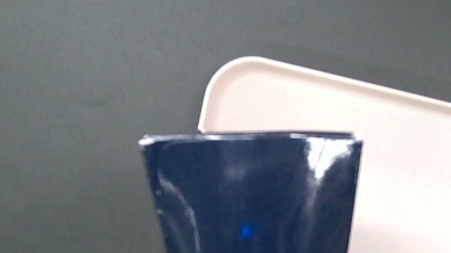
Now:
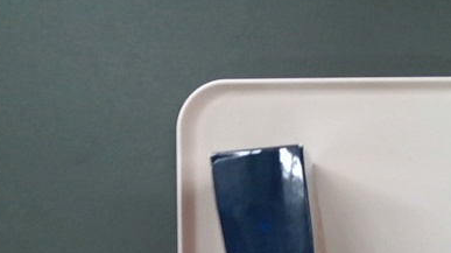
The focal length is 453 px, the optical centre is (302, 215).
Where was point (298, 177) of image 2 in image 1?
moved
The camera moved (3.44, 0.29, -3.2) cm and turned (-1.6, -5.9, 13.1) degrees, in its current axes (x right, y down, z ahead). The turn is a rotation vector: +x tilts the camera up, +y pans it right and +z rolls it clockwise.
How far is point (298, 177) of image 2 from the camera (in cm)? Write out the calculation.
Same point in image 1: it moved, so can't triangulate
Estimated depth ≈ 19.5 cm
